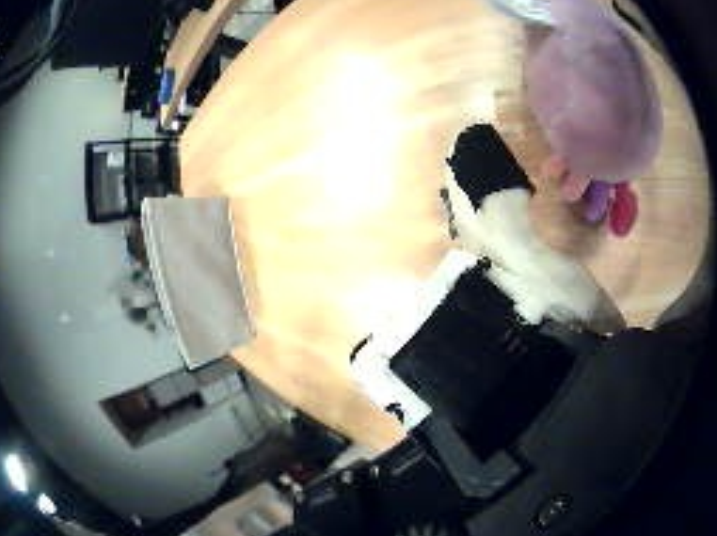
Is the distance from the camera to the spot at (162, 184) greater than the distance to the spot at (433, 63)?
Yes.
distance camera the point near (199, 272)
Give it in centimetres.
32.1cm.
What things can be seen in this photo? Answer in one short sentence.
A wooden table with a grey rectangular object, a pale purple rounded object, small pink, purple and red pieces, and a black and white gripper.
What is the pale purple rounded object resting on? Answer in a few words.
On the wooden table
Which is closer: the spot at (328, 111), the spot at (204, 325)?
The spot at (328, 111).
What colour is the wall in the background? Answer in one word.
Grey
